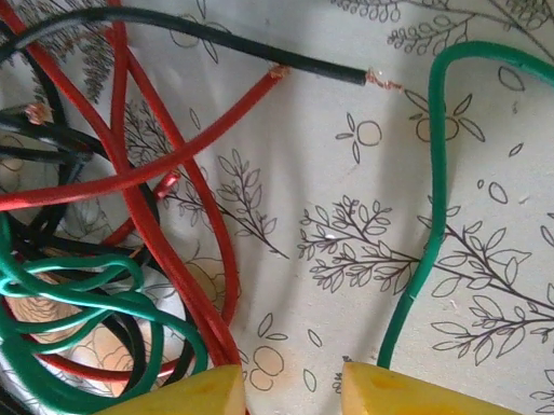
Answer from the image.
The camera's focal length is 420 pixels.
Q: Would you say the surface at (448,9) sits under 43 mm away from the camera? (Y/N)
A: N
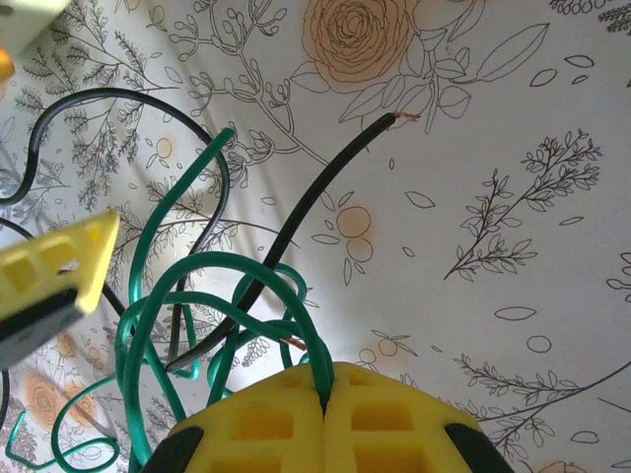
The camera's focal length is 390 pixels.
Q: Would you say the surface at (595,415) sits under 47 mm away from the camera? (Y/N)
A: N
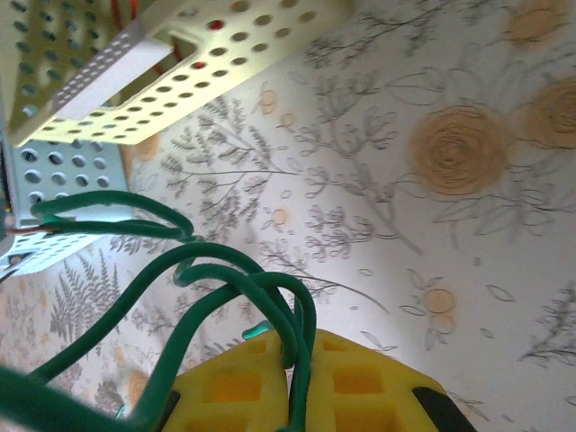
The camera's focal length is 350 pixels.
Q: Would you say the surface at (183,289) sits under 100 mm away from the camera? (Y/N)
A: N
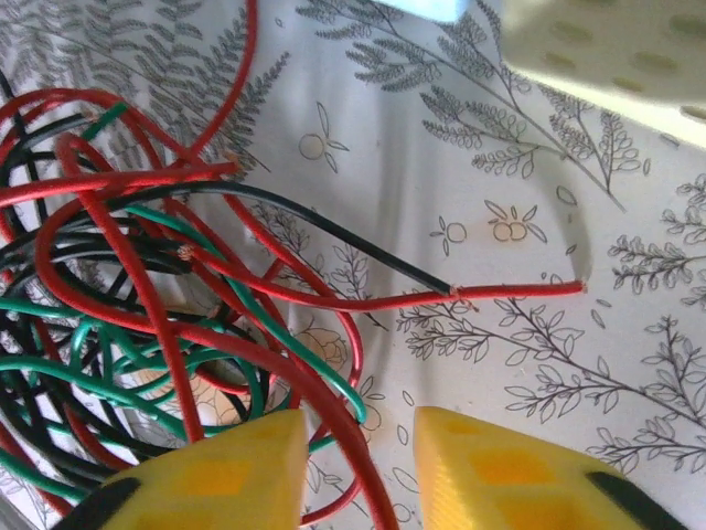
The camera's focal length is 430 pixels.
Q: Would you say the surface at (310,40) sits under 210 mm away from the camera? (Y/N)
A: Y
